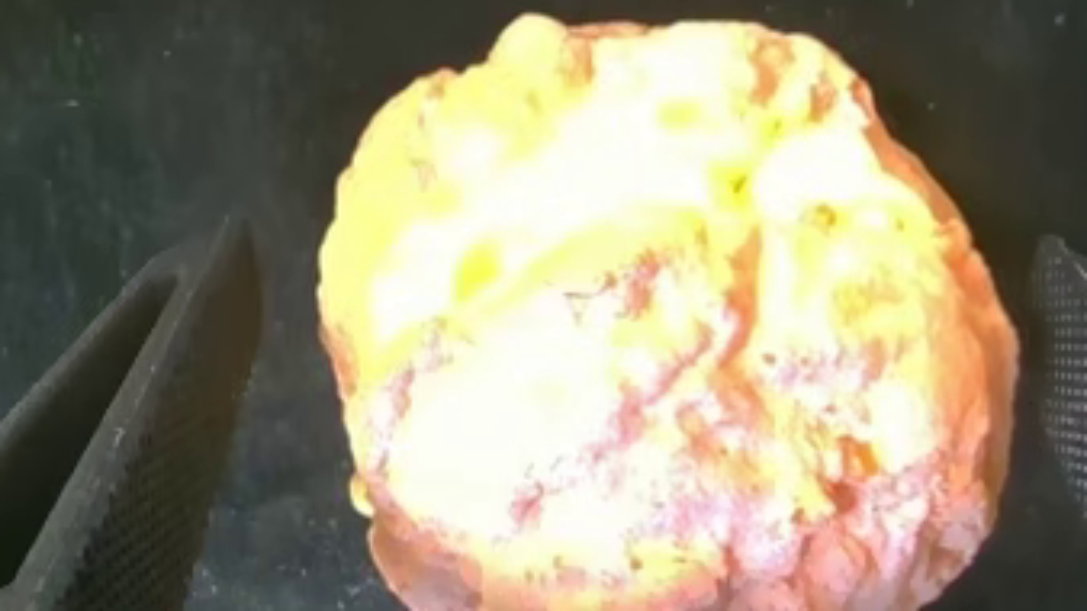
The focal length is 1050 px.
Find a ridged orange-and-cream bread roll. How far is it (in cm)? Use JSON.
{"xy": [670, 339], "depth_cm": 8.8}
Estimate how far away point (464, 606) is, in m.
0.099
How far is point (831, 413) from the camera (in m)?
0.091
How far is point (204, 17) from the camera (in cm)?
13.1
